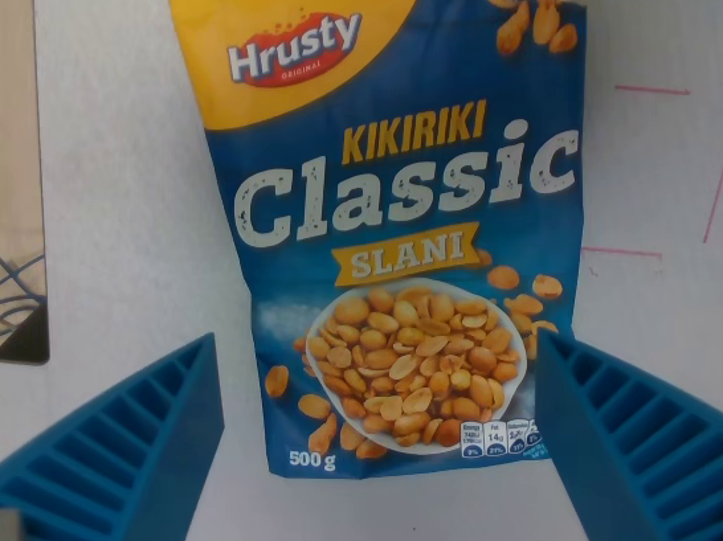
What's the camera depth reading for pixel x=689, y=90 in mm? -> 307 mm
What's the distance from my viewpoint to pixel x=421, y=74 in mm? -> 268 mm
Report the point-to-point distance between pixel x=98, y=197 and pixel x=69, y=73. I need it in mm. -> 49 mm
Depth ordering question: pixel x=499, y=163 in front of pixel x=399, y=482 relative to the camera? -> yes
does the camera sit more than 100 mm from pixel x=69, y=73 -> yes
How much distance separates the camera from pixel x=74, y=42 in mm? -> 302 mm
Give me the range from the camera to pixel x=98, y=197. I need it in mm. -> 324 mm
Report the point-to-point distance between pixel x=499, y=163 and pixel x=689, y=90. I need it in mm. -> 90 mm
